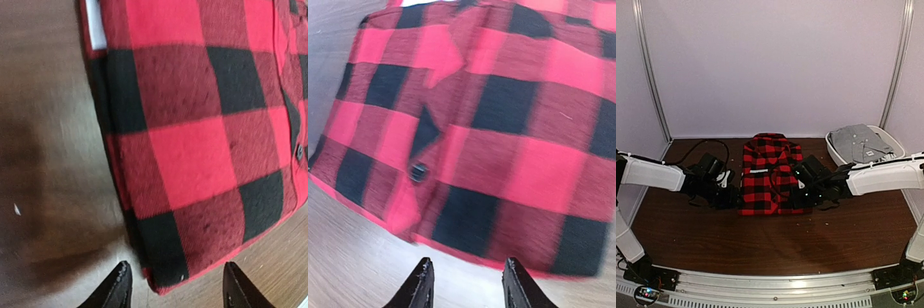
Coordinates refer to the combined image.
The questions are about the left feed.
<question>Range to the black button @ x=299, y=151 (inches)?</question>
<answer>Around 5.4 inches.</answer>
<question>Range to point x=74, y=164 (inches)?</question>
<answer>Around 3.9 inches.</answer>
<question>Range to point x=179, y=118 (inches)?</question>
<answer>Around 4.0 inches.</answer>
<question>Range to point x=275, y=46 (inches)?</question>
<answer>Around 4.8 inches.</answer>
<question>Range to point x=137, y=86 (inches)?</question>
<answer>Around 3.8 inches.</answer>
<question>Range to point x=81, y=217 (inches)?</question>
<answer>Around 4.0 inches.</answer>
